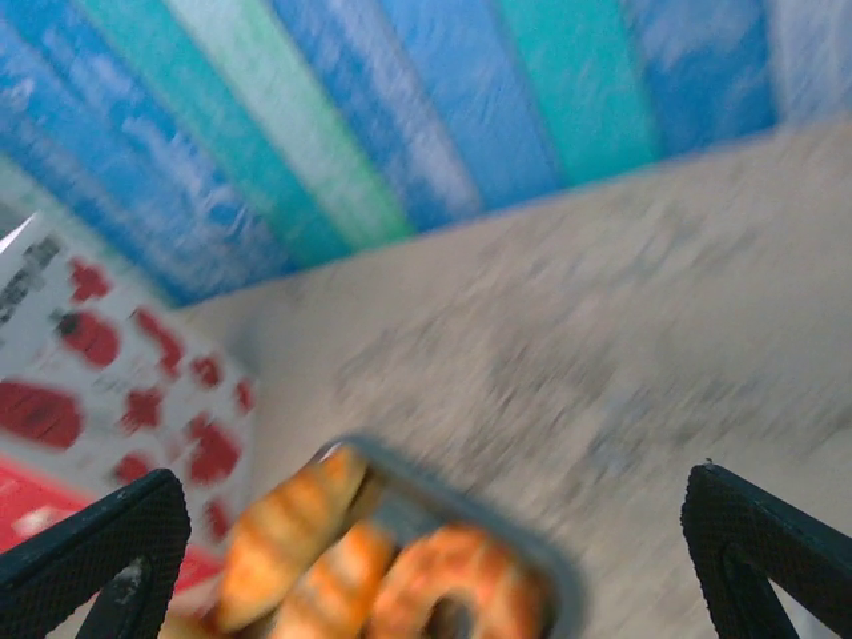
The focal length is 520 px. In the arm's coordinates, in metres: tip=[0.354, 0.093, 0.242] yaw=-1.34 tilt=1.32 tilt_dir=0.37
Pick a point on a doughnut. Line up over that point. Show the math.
Doughnut: pixel (453, 586)
Where the gripper would land: below the image
Gap right in the image ≈ -0.104 m
Gap up in the image ≈ 0.065 m
Image right, in the arm's axes = (cos(yaw), sin(yaw)) = (cos(-1.34), sin(-1.34)) = (0.229, -0.973)
Image up, in the arm's axes = (-sin(yaw), cos(yaw)) = (0.973, 0.229)
Move = gap right × image right + gap up × image up = -0.104 × (0.229, -0.973) + 0.065 × (0.973, 0.229) = (0.039, 0.116) m
New position = tip + move = (0.354, 0.093) + (0.039, 0.116) = (0.393, 0.209) m
Length of the move = √(0.039² + 0.116²) = 0.122 m
Already lined up (within 0.02 m)? 0.122 ≥ 0.02, so no
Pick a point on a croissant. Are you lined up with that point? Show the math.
Croissant: pixel (286, 533)
Where the gripper would land: below the image
Gap right in the image ≈ -0.225 m
Gap up in the image ≈ 0.113 m
Image right, in the arm's axes = (cos(yaw), sin(yaw)) = (cos(-1.34), sin(-1.34)) = (0.229, -0.973)
Image up, in the arm's axes = (-sin(yaw), cos(yaw)) = (0.973, 0.229)
Move = gap right × image right + gap up × image up = -0.225 × (0.229, -0.973) + 0.113 × (0.973, 0.229) = (0.058, 0.245) m
New position = tip + move = (0.354, 0.093) + (0.058, 0.245) = (0.412, 0.338) m
Length of the move = √(0.058² + 0.245²) = 0.252 m
Lined up (within 0.02 m)? 0.252 ≥ 0.02, so no
